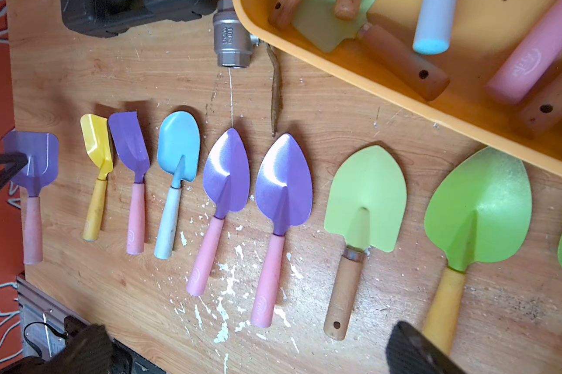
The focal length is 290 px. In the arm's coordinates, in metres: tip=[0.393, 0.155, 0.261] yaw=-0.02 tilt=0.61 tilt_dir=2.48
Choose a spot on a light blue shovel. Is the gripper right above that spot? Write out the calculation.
Light blue shovel: pixel (177, 132)
Where the gripper would land: (364, 200)
Gap right in the picture ≈ -0.244 m
Gap up in the picture ≈ 0.065 m
Picture right, in the arm's axes = (cos(yaw), sin(yaw)) = (cos(-0.02), sin(-0.02)) = (1.000, -0.020)
Picture up, in the arm's axes = (-sin(yaw), cos(yaw)) = (0.020, 1.000)
Move = gap right · picture right + gap up · picture up = -0.244 · (1.000, -0.020) + 0.065 · (0.020, 1.000) = (-0.243, 0.070) m
Goal = tip + move = (0.393, 0.155) + (-0.243, 0.070) = (0.150, 0.225) m
Distance to move = √((-0.243)² + 0.070²) = 0.253 m
Lined up (within 0.02 m)? 0.253 ≥ 0.02, so no
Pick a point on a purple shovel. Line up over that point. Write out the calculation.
Purple shovel: pixel (285, 183)
Where the gripper would land: (364, 200)
Gap right in the picture ≈ -0.085 m
Gap up in the picture ≈ 0.010 m
Picture right, in the arm's axes = (cos(yaw), sin(yaw)) = (cos(-0.02), sin(-0.02)) = (1.000, -0.020)
Picture up, in the arm's axes = (-sin(yaw), cos(yaw)) = (0.020, 1.000)
Move = gap right · picture right + gap up · picture up = -0.085 · (1.000, -0.020) + 0.010 · (0.020, 1.000) = (-0.085, 0.012) m
Goal = tip + move = (0.393, 0.155) + (-0.085, 0.012) = (0.308, 0.167) m
Distance to move = √((-0.085)² + 0.012²) = 0.086 m
Lined up before the move (within 0.02 m)? 0.086 ≥ 0.02, so no
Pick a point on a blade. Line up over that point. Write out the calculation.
Blade: pixel (227, 165)
Where the gripper would land: (364, 200)
Gap right in the picture ≈ -0.163 m
Gap up in the picture ≈ 0.027 m
Picture right, in the arm's axes = (cos(yaw), sin(yaw)) = (cos(-0.02), sin(-0.02)) = (1.000, -0.020)
Picture up, in the arm's axes = (-sin(yaw), cos(yaw)) = (0.020, 1.000)
Move = gap right · picture right + gap up · picture up = -0.163 · (1.000, -0.020) + 0.027 · (0.020, 1.000) = (-0.162, 0.030) m
Goal = tip + move = (0.393, 0.155) + (-0.162, 0.030) = (0.231, 0.185) m
Distance to move = √((-0.162)² + 0.030²) = 0.165 m
Lined up before the move (within 0.02 m)? 0.165 ≥ 0.02, so no
